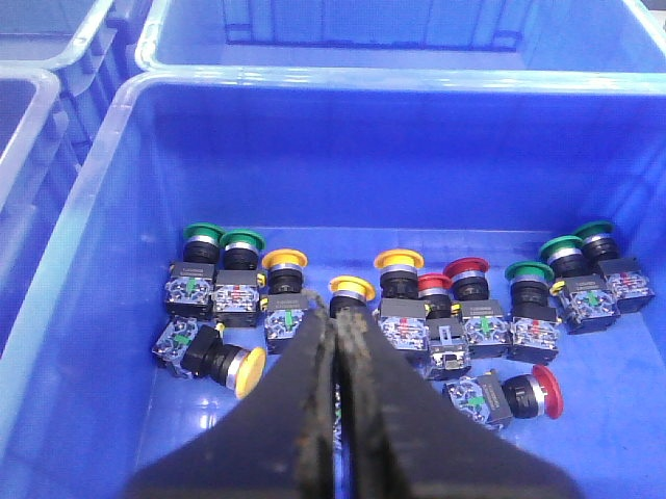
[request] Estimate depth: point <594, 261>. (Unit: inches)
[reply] About 17 inches
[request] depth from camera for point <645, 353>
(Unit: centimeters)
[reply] About 41 centimeters
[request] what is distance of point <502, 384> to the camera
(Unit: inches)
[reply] About 15 inches
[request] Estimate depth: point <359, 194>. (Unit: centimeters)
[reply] About 44 centimeters
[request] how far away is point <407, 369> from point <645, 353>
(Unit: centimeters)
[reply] About 41 centimeters
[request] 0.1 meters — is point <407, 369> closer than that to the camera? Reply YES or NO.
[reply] YES
